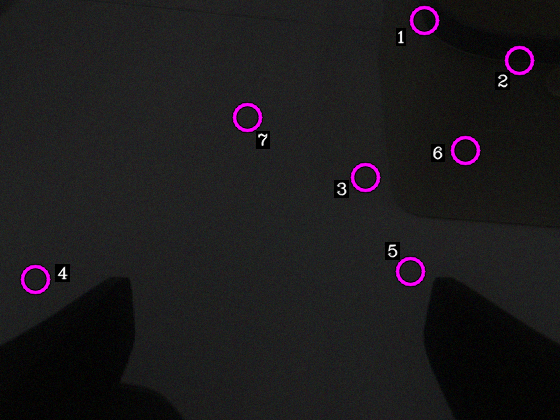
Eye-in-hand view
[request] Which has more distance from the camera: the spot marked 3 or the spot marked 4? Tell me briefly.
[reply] The spot marked 3 sits farther back.
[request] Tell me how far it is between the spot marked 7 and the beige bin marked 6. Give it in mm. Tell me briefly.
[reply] 270 millimeters
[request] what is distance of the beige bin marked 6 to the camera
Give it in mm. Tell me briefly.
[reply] 362 millimeters or so.
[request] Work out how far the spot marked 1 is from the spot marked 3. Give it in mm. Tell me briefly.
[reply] ~196 millimeters
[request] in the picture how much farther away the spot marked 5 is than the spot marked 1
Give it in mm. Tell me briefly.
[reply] The spot marked 5 is 90 millimeters farther back.
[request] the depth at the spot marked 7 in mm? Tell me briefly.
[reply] Somewhere near 541 millimeters.
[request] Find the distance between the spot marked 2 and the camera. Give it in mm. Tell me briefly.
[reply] 285 millimeters or so.
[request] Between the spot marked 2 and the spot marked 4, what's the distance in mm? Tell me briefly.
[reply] Estimated: 423 millimeters.
